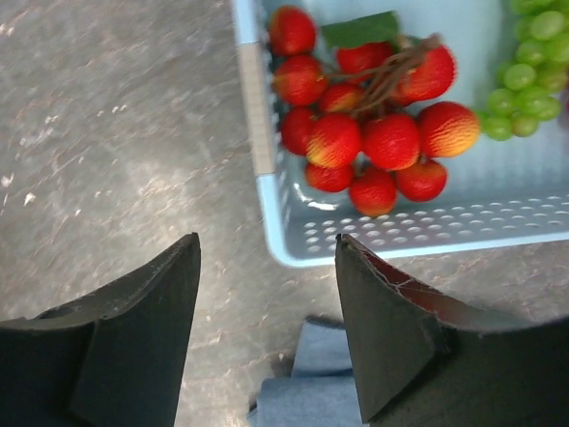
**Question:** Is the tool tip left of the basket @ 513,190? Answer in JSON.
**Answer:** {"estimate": true}

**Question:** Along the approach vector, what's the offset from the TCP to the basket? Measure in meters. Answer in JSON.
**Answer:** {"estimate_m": 0.118}

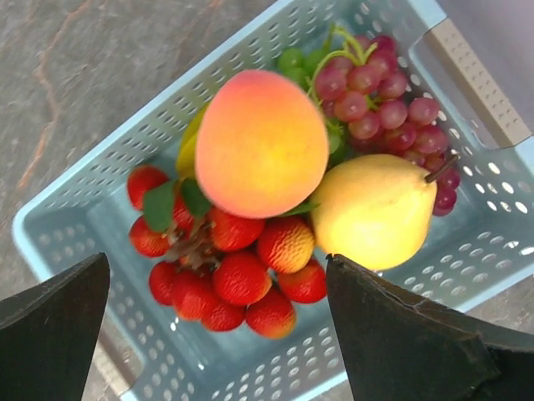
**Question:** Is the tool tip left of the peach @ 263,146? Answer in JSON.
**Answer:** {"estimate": true}

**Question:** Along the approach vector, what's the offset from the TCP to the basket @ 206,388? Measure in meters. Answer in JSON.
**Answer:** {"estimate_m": 0.009}

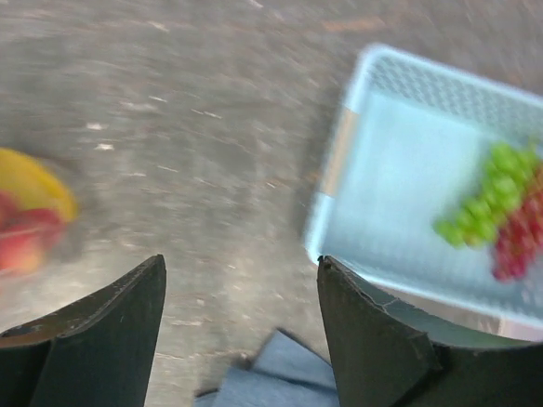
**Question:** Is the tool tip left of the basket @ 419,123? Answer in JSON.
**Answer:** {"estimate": true}

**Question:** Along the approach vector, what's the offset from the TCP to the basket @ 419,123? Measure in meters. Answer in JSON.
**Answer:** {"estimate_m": 0.266}

